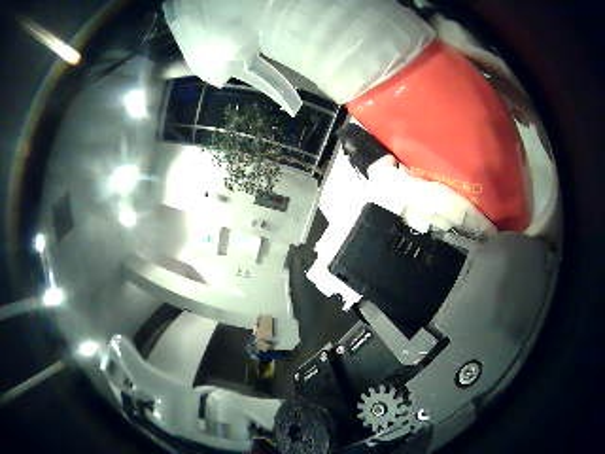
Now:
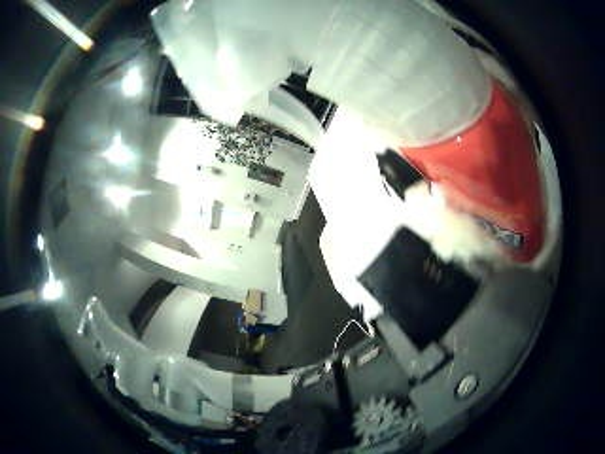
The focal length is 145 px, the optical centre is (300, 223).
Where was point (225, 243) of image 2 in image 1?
[233, 269]
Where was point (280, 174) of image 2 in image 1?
[286, 200]
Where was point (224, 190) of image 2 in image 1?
[231, 216]
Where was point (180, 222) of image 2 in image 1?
[187, 248]
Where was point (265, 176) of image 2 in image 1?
[271, 203]
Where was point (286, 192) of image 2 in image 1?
[292, 217]
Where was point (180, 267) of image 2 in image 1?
[187, 293]
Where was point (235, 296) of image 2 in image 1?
[244, 322]
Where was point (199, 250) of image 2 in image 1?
[206, 276]
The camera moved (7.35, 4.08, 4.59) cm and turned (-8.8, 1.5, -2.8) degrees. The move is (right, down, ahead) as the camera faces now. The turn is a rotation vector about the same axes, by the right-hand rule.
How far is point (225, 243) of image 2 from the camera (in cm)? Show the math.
In image 1: (233, 269)
Lens distortion: small
With the camera's turn undone = (233, 269) rotated by (8.8, -1.5, 2.8) degrees = (229, 243)
Disparity in x = 229 − 225 = 4 px, too small to triangulate
Estimated depth ≈ 381.6 cm
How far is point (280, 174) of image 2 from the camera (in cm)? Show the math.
In image 1: (286, 200)
Lens distortion: small
With the camera's turn undone = (286, 200) rotated by (8.8, -1.5, 2.8) degrees = (283, 176)
Disparity in x = 283 − 280 = 3 px, too small to triangulate
Estimated depth ≈ 307.6 cm
